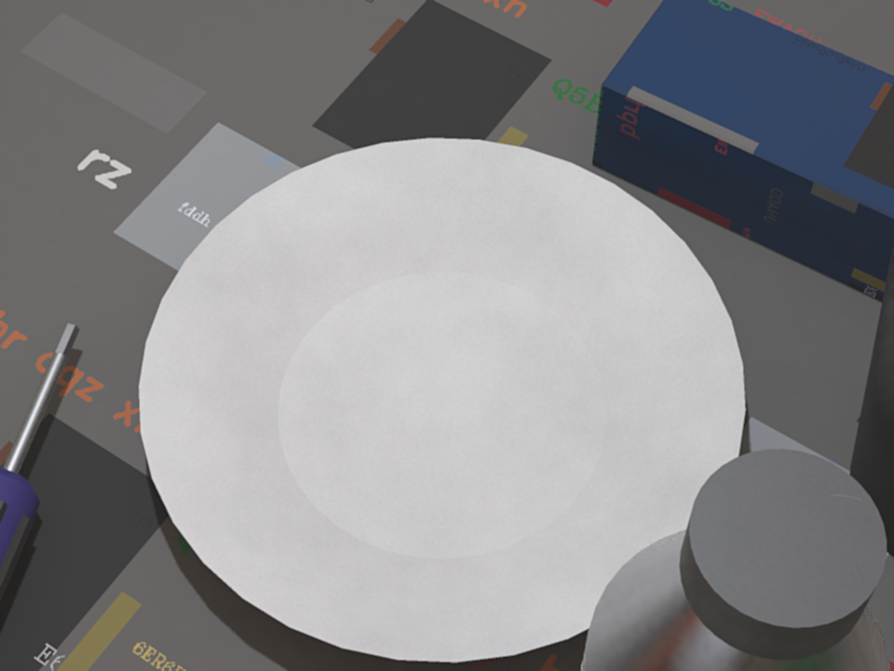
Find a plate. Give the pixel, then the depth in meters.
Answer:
(437, 396), 0.467 meters

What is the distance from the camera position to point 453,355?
47.4cm

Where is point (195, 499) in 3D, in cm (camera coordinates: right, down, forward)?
(-6.4, 4.2, 43.4)

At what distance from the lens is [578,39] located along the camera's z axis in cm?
54.1

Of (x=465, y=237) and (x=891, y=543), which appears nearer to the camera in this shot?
(x=891, y=543)

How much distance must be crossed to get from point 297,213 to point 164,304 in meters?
0.05

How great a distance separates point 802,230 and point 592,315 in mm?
65

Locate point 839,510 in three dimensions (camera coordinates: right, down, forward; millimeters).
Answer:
(60, 27, 263)

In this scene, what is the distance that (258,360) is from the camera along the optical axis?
1.539 feet

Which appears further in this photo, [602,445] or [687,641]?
[602,445]

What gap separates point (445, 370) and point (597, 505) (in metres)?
0.06

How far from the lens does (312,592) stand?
423 mm

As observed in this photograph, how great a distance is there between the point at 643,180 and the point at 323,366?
112mm

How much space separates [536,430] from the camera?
462 mm

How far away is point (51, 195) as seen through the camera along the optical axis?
0.51 m

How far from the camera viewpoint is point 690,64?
486 millimetres

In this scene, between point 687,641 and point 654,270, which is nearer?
point 687,641

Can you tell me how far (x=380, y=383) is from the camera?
1.540 feet
